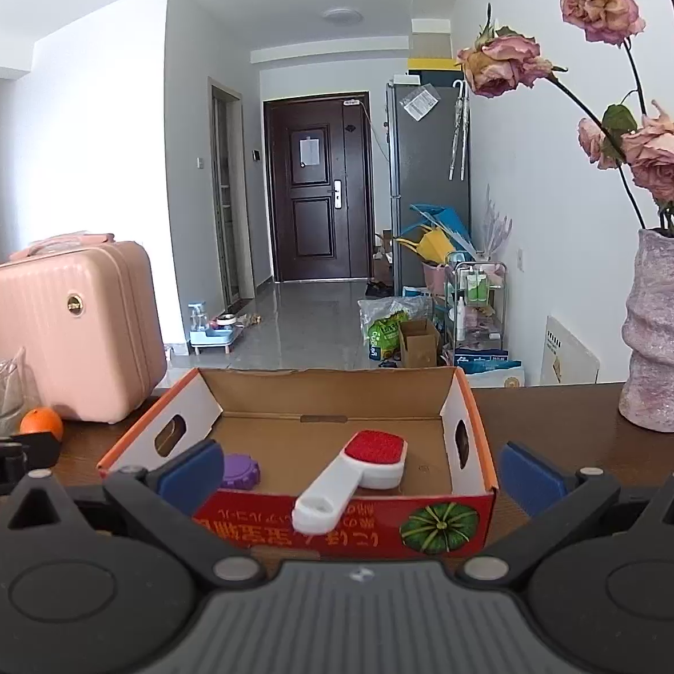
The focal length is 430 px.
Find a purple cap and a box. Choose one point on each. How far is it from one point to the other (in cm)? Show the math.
Purple cap: at (242, 471), depth ≈ 39.5 cm
Box: at (420, 342), depth ≈ 223.9 cm
Difference in the image plane ≈ 43.9 cm
Depth difference = 223.9 - 39.5 = 184.4 cm
Distance = √(difference in the image plane² + depth difference²) = √(43.9² + 184.4²) = 189.6 cm
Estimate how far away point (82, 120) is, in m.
2.219
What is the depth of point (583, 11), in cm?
23.9
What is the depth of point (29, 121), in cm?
219.2
